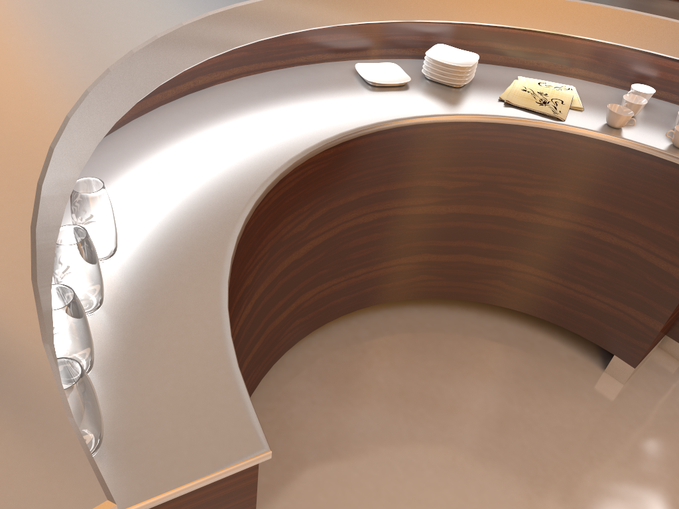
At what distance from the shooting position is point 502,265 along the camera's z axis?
204 cm

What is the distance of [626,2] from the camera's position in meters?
1.73

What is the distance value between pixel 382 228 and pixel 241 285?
0.65 metres

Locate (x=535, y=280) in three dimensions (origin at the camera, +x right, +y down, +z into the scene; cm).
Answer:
(68, 9, 204)

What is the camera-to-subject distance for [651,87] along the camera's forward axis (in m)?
1.86

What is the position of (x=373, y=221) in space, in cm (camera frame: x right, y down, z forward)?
(10, -10, 180)

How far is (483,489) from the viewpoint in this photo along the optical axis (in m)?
1.67

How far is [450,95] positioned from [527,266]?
2.17 ft

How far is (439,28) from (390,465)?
1364 mm

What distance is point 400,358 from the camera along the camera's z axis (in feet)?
6.62

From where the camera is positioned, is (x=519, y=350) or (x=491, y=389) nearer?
(x=491, y=389)

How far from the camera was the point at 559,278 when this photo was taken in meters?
2.00

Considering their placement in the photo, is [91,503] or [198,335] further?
[198,335]

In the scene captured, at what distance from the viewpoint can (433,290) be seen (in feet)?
6.94

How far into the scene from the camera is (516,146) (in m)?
1.75

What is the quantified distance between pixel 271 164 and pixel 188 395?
2.13ft

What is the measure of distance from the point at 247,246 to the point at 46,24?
0.57m

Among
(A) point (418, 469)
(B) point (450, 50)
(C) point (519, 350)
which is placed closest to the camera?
(A) point (418, 469)

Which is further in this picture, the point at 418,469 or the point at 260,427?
the point at 418,469

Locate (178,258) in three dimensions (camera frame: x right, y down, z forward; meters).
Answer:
(-0.29, 0.01, 1.04)

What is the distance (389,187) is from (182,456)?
1.14 meters

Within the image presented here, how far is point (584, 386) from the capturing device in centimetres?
202

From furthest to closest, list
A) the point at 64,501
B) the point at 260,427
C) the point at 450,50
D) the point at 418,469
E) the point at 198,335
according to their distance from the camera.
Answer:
the point at 450,50, the point at 418,469, the point at 198,335, the point at 260,427, the point at 64,501
